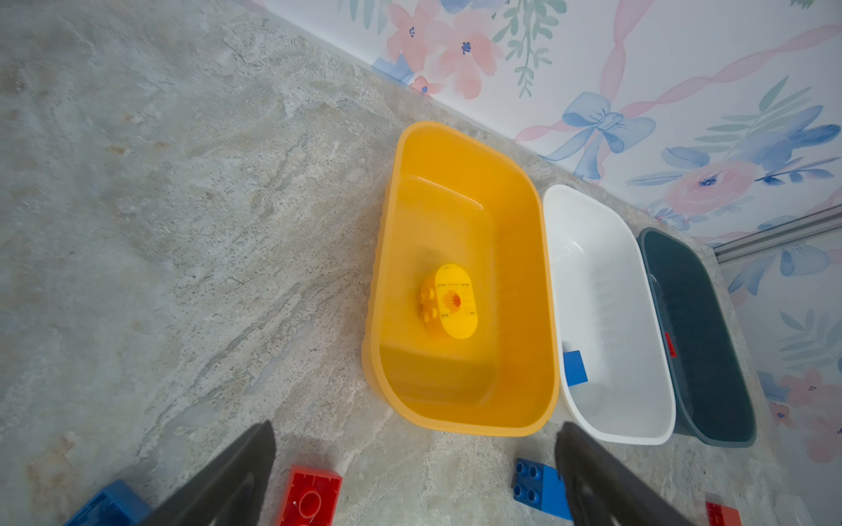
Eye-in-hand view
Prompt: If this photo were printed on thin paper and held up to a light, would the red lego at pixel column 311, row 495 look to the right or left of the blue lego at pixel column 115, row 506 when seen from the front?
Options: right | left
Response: right

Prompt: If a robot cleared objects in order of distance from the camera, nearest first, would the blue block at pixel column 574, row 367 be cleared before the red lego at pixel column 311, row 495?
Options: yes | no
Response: no

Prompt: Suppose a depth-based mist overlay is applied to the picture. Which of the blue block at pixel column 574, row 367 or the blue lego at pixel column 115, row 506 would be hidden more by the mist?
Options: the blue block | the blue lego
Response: the blue block

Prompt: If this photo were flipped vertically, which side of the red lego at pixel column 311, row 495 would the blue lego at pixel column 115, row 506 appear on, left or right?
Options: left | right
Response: left

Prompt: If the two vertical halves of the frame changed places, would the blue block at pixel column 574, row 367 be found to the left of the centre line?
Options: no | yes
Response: yes

